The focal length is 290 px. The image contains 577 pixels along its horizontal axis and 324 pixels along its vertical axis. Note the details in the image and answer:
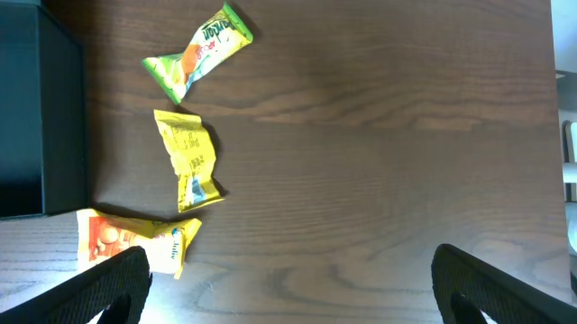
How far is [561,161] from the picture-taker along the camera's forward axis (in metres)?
0.470

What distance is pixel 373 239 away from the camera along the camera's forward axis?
0.387m

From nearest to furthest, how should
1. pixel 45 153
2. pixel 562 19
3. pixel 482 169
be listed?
pixel 45 153 < pixel 482 169 < pixel 562 19

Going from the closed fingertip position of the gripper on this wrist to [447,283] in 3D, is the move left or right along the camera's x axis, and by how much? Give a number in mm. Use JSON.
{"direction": "right", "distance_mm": 47}

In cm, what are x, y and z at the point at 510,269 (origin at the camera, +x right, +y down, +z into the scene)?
(33.7, 16.4, 43.4)

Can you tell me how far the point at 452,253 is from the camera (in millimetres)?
85

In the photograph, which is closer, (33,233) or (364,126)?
(33,233)

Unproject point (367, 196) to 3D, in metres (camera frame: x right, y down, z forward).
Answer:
(0.108, 0.048, 0.389)

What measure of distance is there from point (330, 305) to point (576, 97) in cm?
77.8

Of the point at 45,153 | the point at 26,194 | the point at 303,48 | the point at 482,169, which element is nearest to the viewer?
the point at 45,153

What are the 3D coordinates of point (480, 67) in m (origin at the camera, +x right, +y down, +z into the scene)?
(0.299, -0.143, 0.447)

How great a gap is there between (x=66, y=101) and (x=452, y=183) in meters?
0.480

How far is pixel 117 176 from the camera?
32.2 cm

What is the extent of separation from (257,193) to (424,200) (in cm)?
23.4

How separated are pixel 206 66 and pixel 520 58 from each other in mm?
489

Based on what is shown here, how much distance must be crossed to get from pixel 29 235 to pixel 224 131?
0.229 meters

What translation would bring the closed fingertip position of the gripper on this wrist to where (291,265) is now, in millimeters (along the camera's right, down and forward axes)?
(7, 95, 265)

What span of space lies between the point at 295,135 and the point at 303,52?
0.111 m

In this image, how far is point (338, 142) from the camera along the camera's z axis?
0.385 m

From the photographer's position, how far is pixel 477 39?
449 mm

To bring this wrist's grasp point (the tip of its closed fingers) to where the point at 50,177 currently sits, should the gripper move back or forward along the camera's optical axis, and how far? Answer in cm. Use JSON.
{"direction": "forward", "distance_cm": 15.1}

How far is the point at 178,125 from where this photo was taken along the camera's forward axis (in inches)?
12.41

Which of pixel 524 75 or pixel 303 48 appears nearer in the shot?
pixel 303 48

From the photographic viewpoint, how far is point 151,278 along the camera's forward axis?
322 mm

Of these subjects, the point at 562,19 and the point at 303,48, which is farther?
the point at 562,19

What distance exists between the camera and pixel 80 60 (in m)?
0.309

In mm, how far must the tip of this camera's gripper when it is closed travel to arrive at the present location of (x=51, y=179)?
252
